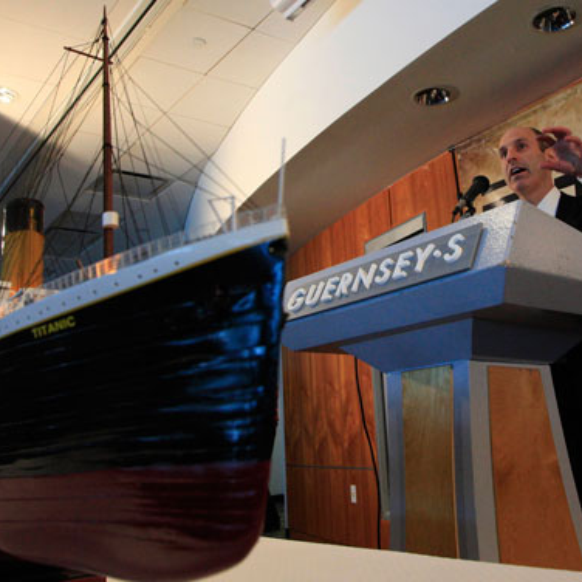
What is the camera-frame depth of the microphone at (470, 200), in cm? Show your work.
Edges: (484, 175), (455, 220)
True size parallel to the image plane ≈ 11.2 cm
Apparent size = sqrt((484 - 455)^2 + (220 - 175)^2) = 54 px
Focal length ≈ 560 px
Depth = focal length * true size / apparent size = 560 * 11.2 / 54 = 116.1 cm
